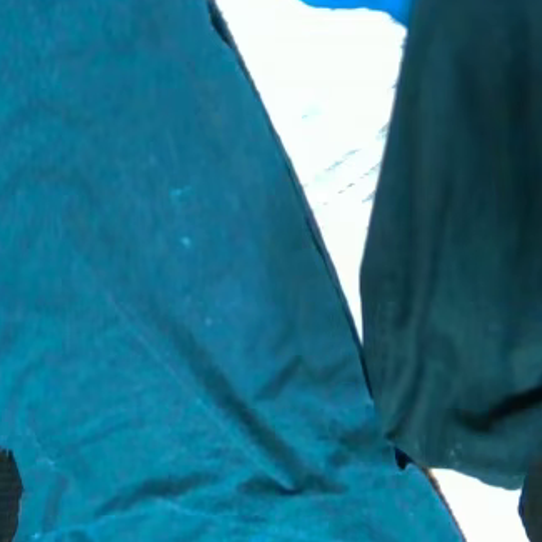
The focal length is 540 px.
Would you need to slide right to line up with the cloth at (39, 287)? No.
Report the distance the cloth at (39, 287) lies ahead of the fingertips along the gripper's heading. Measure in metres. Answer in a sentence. The forward distance from the fingertips along the gripper's pointing direction to the cloth at (39, 287) is 0.177 metres.
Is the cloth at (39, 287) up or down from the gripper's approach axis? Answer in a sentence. In the tool frame, the vertical direction toward the cloth at (39, 287) is down.
